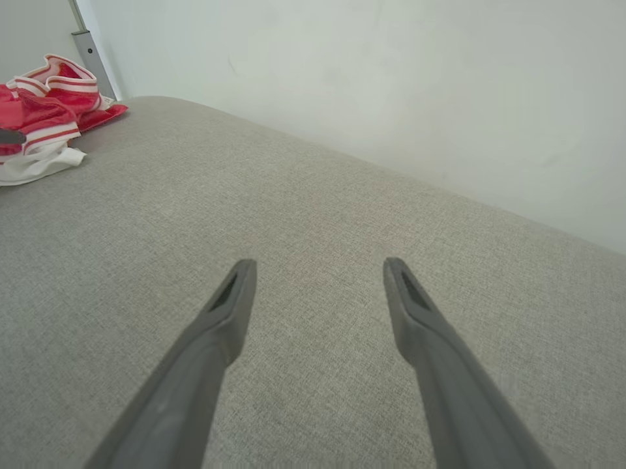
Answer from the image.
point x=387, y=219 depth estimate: 26.3 cm
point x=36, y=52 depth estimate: 75.8 cm
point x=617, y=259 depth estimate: 24.5 cm
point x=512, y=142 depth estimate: 37.9 cm
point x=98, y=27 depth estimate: 82.5 cm
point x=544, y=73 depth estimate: 32.2 cm
